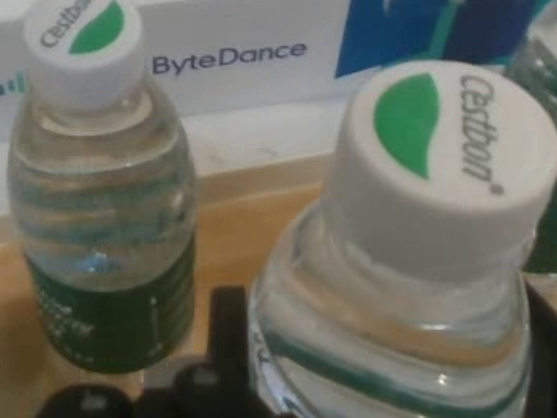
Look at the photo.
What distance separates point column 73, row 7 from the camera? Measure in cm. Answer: 24.8 cm
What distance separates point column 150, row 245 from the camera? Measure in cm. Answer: 29.2 cm
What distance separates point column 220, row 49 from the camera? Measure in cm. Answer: 43.6 cm
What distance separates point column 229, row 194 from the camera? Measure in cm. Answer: 44.0 cm
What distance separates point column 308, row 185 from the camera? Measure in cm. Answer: 45.1 cm
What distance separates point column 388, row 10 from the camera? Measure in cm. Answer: 44.3 cm
